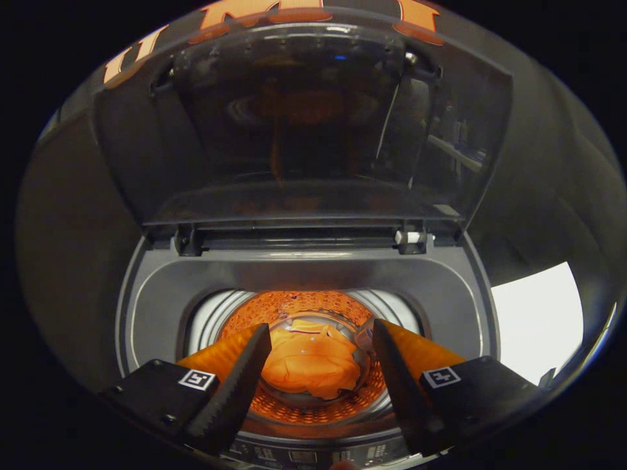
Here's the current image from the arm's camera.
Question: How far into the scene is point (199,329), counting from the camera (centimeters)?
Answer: Point (199,329) has a depth from the camera of 21.1 cm.

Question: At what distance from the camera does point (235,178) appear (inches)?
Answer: In this image, the depth of point (235,178) is roughly 7.3 in.

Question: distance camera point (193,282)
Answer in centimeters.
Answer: The depth of point (193,282) is 22.1 cm.

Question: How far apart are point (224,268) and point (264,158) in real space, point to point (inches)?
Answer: In the real scene, point (224,268) and point (264,158) are separated by 5.4 in, point to point.

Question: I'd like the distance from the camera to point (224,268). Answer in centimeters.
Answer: From the viewpoint of this photo, point (224,268) is 21.2 cm away.

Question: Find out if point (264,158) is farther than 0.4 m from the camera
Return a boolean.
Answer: False

